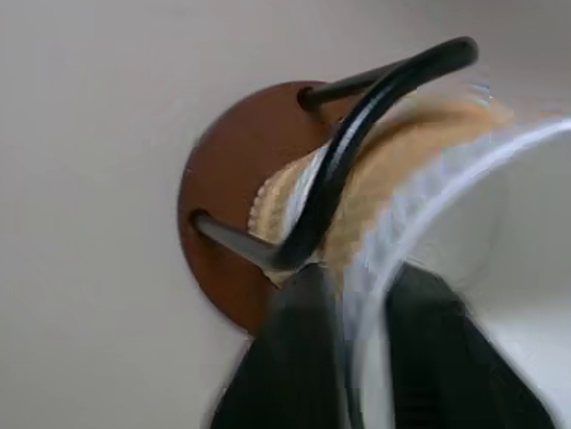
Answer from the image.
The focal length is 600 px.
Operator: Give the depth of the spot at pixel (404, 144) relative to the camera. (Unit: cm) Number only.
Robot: 11.9
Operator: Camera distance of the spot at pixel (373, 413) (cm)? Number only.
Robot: 8.5
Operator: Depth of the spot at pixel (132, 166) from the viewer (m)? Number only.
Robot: 0.224
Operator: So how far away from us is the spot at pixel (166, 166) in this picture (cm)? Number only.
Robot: 22.8
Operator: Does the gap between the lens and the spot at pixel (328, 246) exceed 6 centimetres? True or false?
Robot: true
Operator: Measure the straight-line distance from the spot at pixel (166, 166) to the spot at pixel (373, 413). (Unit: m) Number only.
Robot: 0.161
